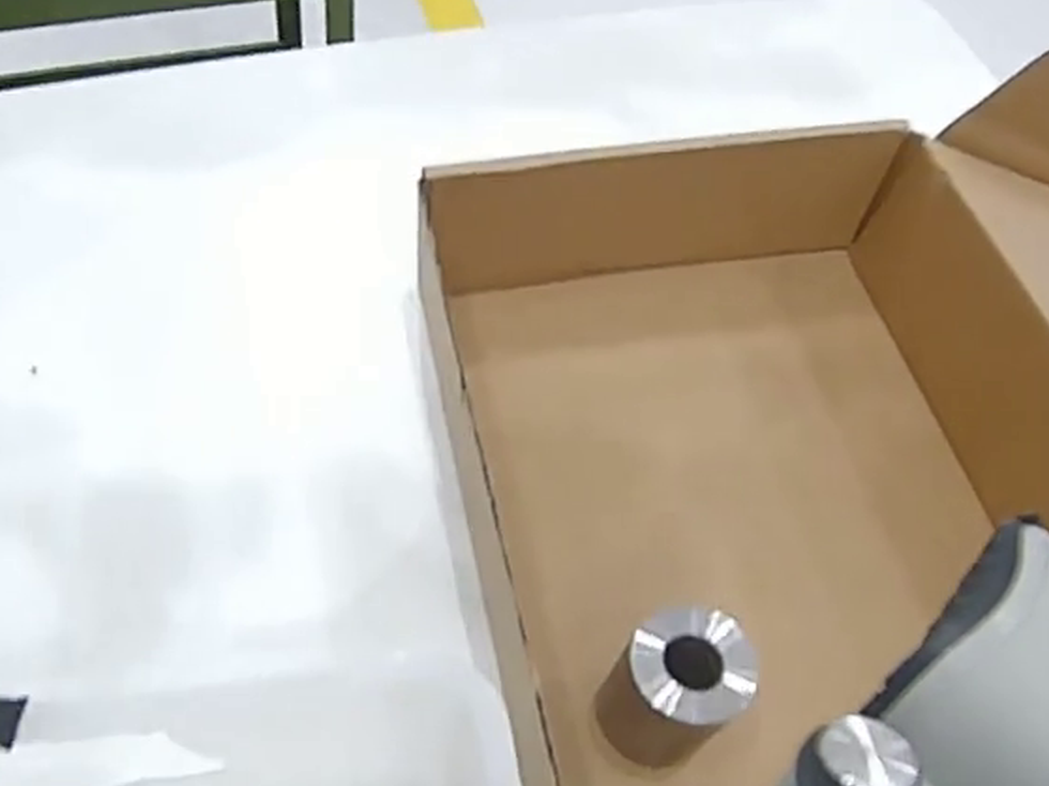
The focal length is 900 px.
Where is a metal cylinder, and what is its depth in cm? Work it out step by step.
Position in the image: (687, 672)
Opposite edges: (634, 630), (712, 733)
Span in the image = √((712 − 634)² + (733 − 630)²) = 129 px
True span ≈ 3.7 cm
Depth = focal length × true span ÷ span in the image = 900 × 3.7 ÷ 129 = 25.8 cm
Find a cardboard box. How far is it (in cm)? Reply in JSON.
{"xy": [770, 383], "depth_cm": 37.7}
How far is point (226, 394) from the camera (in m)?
0.387
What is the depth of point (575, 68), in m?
0.492
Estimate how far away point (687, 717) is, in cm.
25.7
